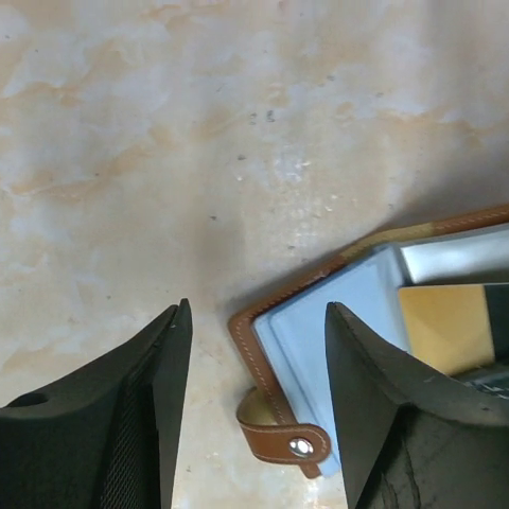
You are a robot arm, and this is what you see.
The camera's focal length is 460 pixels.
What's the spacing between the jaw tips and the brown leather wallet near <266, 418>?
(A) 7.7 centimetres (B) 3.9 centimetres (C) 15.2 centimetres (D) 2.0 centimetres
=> (A) 7.7 centimetres
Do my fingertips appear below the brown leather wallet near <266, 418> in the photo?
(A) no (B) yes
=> (A) no
